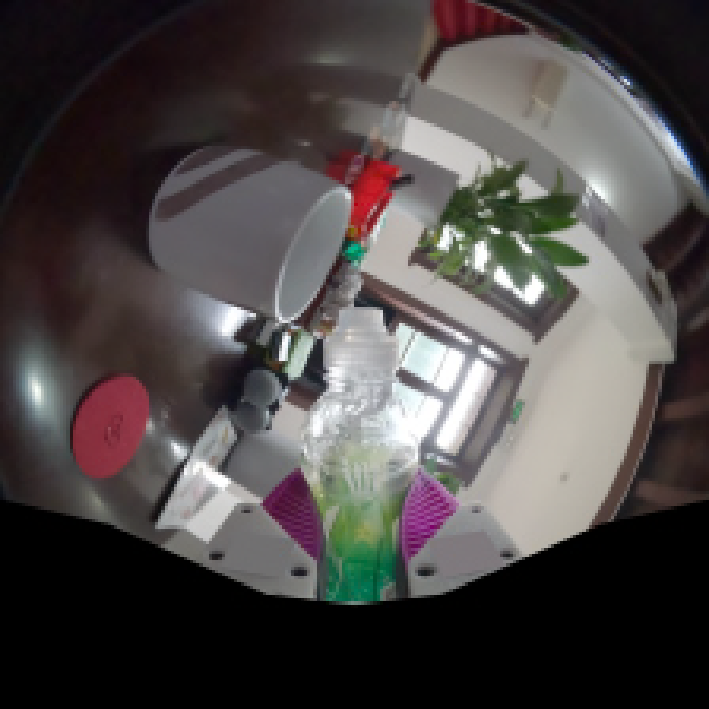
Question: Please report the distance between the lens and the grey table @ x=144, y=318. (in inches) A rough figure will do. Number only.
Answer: 5

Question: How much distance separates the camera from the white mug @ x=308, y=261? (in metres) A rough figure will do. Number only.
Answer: 0.17

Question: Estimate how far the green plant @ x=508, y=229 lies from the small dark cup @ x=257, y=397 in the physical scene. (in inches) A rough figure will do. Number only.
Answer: 22

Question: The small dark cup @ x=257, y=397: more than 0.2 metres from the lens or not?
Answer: Yes.

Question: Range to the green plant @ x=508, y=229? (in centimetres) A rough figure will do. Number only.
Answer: 46

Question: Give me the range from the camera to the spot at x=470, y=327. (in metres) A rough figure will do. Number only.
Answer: 3.50

